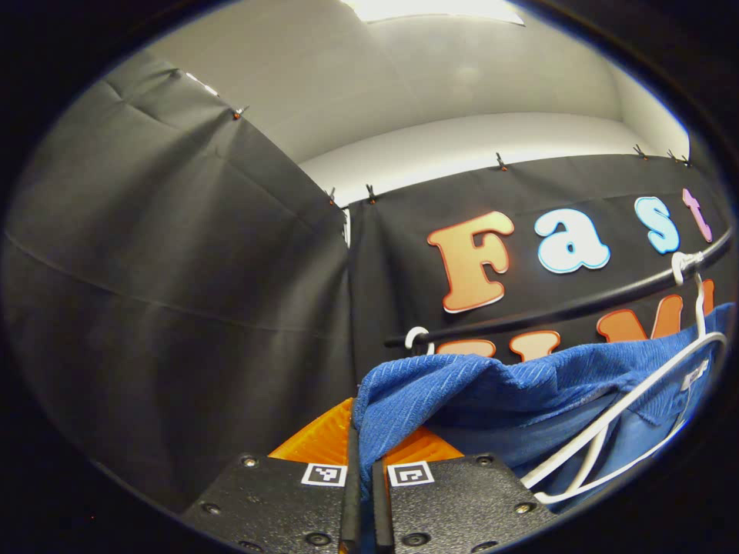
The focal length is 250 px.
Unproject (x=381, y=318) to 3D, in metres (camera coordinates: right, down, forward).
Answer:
(0.040, 0.159, 0.812)

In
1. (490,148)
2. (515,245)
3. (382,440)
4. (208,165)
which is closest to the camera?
(382,440)

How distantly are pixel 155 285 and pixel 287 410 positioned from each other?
430 mm

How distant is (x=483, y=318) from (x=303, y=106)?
6.623 ft

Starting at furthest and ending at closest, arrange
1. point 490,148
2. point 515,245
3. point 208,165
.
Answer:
point 490,148
point 515,245
point 208,165

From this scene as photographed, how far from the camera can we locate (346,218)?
1091 millimetres

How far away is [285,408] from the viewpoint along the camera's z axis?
485 millimetres

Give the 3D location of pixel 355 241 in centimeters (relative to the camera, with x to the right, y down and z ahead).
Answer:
(-5.8, -16.2, 99.0)

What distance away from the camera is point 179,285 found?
0.355m

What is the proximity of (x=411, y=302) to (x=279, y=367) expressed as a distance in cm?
44.9

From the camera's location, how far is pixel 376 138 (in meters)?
1.936

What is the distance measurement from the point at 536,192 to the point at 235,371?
1.041 meters

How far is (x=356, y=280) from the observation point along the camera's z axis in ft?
3.007

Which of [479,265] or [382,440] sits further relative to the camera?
[479,265]

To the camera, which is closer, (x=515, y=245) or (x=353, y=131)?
(x=515, y=245)

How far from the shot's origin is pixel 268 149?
2.217 feet

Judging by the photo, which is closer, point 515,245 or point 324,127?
point 515,245

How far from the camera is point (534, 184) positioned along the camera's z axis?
0.676 meters

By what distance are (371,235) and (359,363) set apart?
548mm

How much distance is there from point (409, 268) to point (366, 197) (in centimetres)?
49.1

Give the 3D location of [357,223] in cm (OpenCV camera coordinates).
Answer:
(-5.0, -25.9, 102.3)

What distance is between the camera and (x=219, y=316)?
1.392 ft

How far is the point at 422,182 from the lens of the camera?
3.021 feet
